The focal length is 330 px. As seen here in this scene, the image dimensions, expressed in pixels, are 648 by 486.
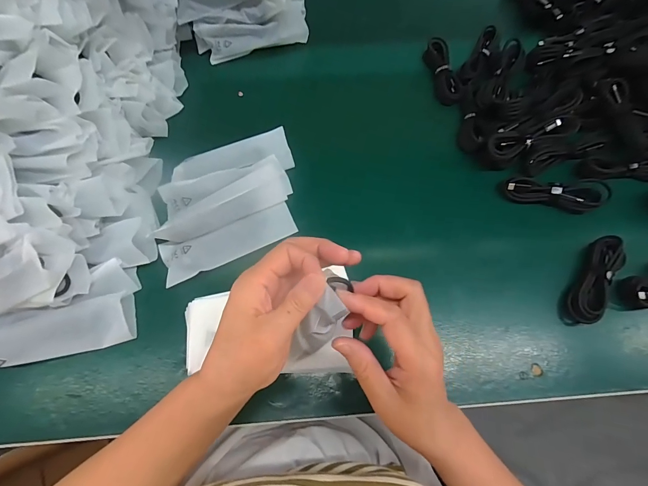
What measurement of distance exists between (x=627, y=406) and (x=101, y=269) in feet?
4.643

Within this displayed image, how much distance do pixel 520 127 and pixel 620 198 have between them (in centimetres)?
16.6

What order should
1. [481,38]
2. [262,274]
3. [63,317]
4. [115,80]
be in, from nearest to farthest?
[262,274]
[63,317]
[115,80]
[481,38]

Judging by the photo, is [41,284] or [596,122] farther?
[596,122]

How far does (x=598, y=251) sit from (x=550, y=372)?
0.512 feet

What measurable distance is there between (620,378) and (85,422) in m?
0.555

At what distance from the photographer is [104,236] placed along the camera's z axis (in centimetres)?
37.4

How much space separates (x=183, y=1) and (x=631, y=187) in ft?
2.220

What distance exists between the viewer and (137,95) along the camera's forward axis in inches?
16.38

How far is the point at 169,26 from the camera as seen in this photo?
18.40 inches

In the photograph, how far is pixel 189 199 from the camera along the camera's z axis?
39.8cm

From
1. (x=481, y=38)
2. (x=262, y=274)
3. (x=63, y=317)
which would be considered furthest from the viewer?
(x=481, y=38)

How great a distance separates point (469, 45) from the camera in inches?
19.80

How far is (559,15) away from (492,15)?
0.332 feet

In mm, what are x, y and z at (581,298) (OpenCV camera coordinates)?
(283, 61, 359)

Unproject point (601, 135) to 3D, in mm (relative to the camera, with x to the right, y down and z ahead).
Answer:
(364, -142, 430)

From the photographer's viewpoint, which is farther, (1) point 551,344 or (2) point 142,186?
(2) point 142,186

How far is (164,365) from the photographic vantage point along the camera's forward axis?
0.356m

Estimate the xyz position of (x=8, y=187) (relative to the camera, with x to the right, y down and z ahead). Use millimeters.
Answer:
(-298, -53, 309)

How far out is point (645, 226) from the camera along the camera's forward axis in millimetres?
422

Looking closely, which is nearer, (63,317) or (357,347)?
(357,347)

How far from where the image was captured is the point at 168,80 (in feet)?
1.504

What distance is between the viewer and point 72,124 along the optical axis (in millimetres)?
336
